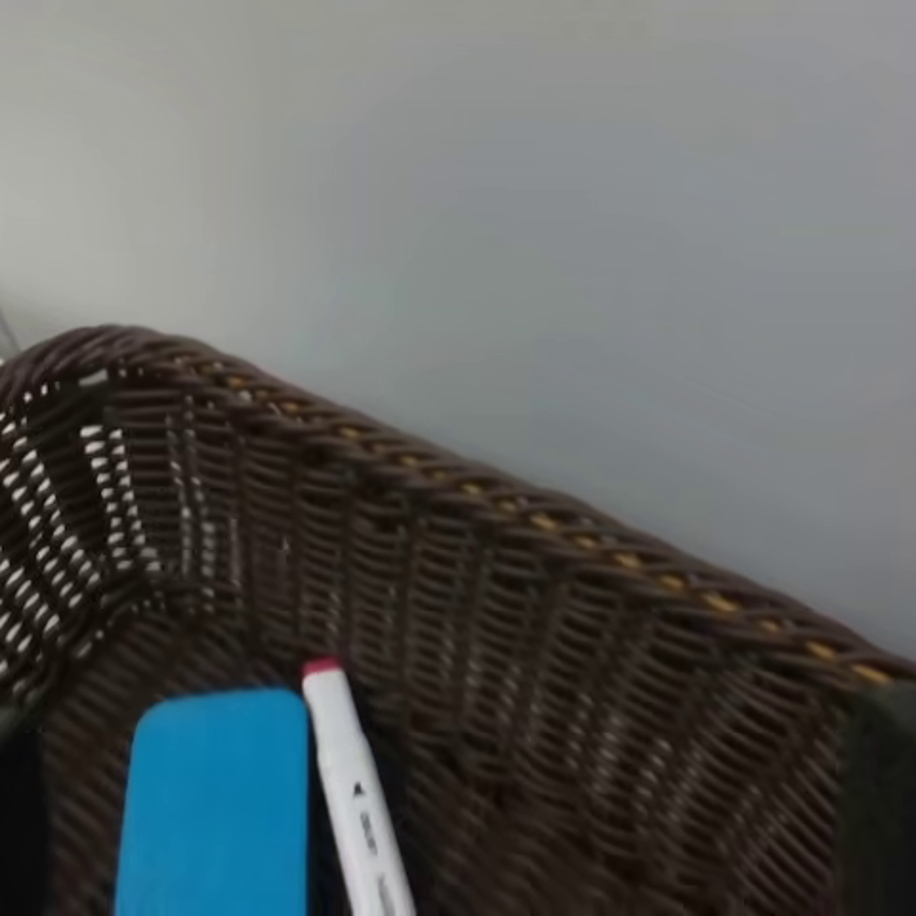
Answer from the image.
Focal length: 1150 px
do the fingertips undershoot the marker at <325, 687> when the gripper goes 13 cm forward? Return a boolean. true
In the camera view, which horizontal direction from the marker at <325, 687> is the gripper in? right
Is the basket at <134, 523> left or right of the fingertips from this viewpoint? left
Would a 16 cm advance along the gripper axis move the fingertips beyond the level of the basket at <134, 523>? Return a boolean. false
If the basket at <134, 523> were slid to the marker at <325, 687>, which way would it move in the image, down or up? down
